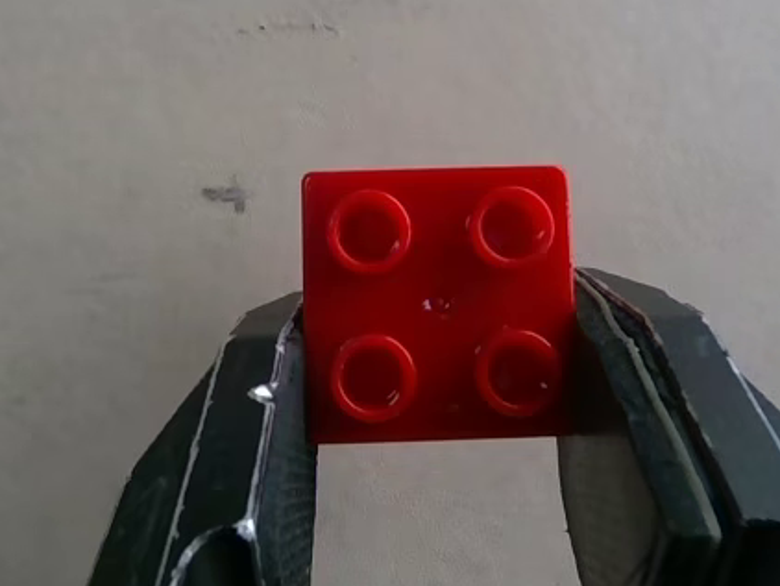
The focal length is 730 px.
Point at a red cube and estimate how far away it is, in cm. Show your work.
Pixel: (440, 326)
Edge pixels: (435, 169), (443, 438)
Span in the image = √((443 - 435)² + (438 - 169)²) = 269 px
Physical span ≈ 3.1 cm
Distance = focal length · physical span / span in the image = 730 · 3.1 / 269 = 8.4 cm
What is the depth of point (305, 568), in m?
0.078
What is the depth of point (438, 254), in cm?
8.3
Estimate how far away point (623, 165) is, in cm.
14.5
